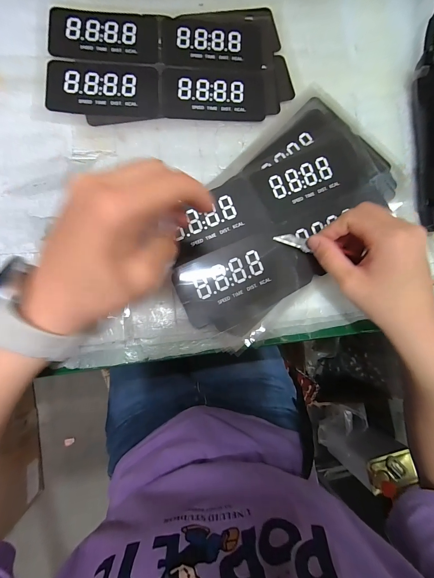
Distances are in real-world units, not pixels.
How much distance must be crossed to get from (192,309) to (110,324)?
0.080m

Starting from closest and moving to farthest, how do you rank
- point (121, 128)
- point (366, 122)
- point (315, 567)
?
point (315, 567) → point (121, 128) → point (366, 122)

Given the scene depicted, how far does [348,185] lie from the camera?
11.16 inches

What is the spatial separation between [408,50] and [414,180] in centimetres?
16.0

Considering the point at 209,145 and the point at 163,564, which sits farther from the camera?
the point at 209,145

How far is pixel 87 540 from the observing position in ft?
0.824

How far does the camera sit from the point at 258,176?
0.898 ft

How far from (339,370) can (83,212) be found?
39.20 inches

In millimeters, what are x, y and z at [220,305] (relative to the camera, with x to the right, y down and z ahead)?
(3, 16, 255)

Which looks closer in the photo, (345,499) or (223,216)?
(223,216)

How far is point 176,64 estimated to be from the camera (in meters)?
0.283

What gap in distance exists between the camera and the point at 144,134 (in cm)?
27.4

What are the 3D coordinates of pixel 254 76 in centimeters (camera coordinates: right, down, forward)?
(4.1, -23.6, 29.1)

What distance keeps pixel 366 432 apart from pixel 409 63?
953mm

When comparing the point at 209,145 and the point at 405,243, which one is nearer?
the point at 405,243

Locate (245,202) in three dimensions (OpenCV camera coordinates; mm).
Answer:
(29, -88, 268)

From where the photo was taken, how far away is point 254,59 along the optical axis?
29.4cm

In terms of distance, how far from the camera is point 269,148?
28.0 centimetres

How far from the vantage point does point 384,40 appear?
312mm

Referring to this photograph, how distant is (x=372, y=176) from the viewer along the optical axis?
0.947 ft

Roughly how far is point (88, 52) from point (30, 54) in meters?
0.056

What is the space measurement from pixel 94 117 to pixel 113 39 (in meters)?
0.094

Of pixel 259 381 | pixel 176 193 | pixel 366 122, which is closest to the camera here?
pixel 176 193
